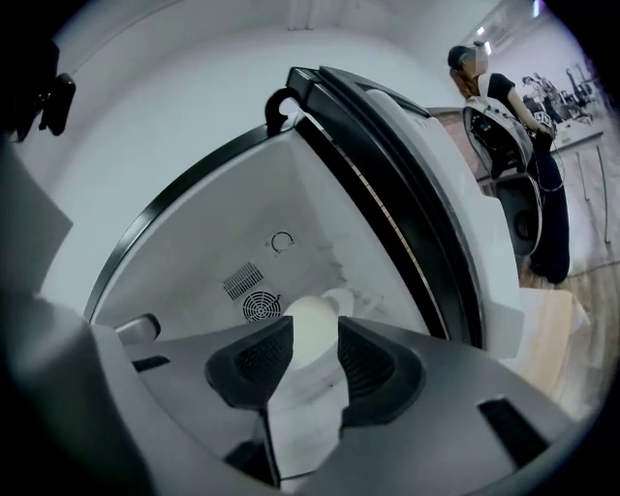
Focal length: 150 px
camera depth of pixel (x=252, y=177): 0.13 m
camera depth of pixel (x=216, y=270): 0.29 m
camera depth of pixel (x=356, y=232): 0.13 m
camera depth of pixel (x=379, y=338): 0.06 m
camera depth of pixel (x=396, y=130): 0.08 m
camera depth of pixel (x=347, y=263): 0.20 m
